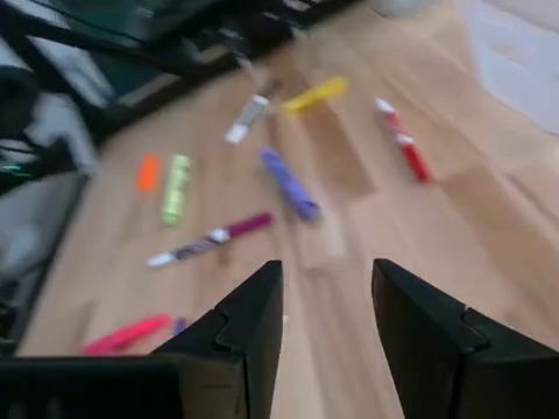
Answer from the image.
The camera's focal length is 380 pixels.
1. Please report how much more distance separates the camera from the point at column 110, row 35 than from the point at column 368, row 19. (Unit: m) A rough figure will do. Number only.
0.10
2. Say the depth of the point at column 402, row 90. (Unit: m) A rough figure will do. Number only.
0.41
3. Where along the depth axis is the point at column 351, row 162, counting from the camera, in m? A rough figure will do. Number only.
0.36
4. In terms of distance from the camera, does the point at column 334, row 248 exceed the point at column 524, row 35? True or false?
false
